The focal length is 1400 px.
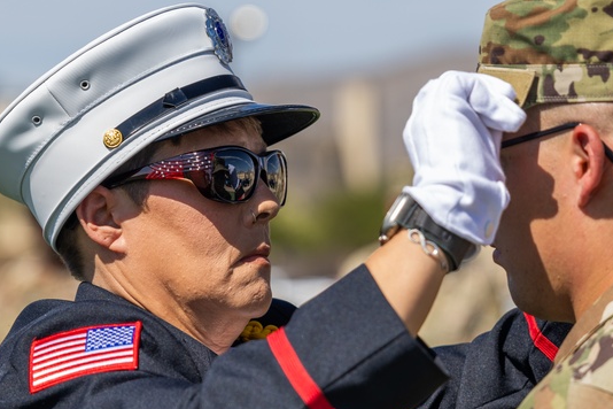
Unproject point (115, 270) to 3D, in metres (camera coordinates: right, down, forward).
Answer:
(-0.40, 0.14, 2.94)

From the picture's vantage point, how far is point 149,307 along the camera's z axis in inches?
115

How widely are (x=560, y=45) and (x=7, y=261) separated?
3479 cm

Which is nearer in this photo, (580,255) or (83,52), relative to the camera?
(580,255)

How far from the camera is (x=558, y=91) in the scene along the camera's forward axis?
2343mm

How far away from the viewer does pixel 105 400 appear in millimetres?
2406

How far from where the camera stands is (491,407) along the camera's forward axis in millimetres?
3137

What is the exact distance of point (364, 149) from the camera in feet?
205

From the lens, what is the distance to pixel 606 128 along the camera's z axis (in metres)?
2.32

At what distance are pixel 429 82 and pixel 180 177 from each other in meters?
0.66

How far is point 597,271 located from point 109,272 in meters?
1.07

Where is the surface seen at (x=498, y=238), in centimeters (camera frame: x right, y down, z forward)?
(34, 6, 250)

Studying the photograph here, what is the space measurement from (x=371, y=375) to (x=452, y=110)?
457 millimetres

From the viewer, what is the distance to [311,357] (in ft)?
7.42

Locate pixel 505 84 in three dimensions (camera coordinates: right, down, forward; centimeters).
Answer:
(34, -20, 237)

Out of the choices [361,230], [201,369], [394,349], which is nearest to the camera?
[394,349]

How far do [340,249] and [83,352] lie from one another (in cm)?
4413

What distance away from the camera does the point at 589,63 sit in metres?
2.32

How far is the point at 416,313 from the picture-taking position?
231 cm

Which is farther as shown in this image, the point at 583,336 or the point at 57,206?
the point at 57,206

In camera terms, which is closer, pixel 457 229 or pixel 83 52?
pixel 457 229

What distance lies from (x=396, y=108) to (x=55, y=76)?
209 ft

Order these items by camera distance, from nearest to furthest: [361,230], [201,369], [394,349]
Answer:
[394,349] < [201,369] < [361,230]
